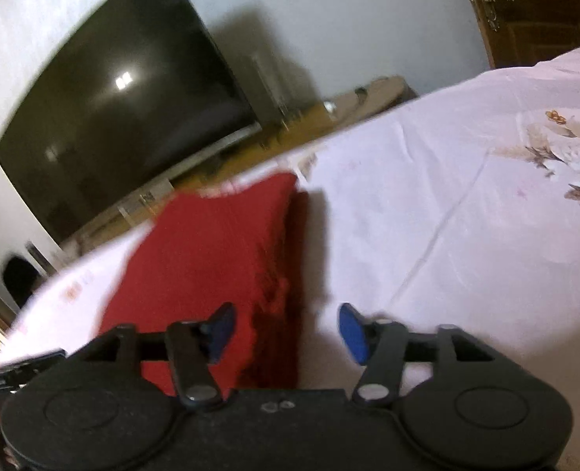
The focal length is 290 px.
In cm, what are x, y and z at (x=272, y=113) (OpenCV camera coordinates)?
(-6.2, -42.7, 97.0)

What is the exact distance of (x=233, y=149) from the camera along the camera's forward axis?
3.144 ft

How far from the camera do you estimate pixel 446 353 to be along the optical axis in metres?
0.071

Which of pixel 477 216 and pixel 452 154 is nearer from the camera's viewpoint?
pixel 477 216

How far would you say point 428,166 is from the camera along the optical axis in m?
0.270

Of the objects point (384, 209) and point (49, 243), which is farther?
point (49, 243)

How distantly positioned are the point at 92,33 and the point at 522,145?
1.148m

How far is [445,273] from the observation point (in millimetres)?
175

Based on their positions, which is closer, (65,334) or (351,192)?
(351,192)

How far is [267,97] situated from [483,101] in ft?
2.466

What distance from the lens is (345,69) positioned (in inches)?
38.88

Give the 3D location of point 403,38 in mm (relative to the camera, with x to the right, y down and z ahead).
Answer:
(435, -771, 893)

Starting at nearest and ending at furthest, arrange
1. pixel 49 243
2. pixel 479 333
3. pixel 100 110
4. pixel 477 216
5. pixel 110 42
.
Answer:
pixel 479 333 < pixel 477 216 < pixel 110 42 < pixel 100 110 < pixel 49 243

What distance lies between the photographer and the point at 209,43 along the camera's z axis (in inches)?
28.15

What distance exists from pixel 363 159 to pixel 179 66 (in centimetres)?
73.1

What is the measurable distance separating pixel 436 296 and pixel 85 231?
1369 mm

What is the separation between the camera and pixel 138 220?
0.990 metres

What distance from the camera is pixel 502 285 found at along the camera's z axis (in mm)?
146

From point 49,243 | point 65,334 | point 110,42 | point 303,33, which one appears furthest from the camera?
point 49,243

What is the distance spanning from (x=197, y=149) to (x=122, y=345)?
0.932m

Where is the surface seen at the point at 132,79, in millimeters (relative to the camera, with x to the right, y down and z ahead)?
(-510, -510, 756)

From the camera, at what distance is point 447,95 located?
1.292ft

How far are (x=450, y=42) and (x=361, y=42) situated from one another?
385mm
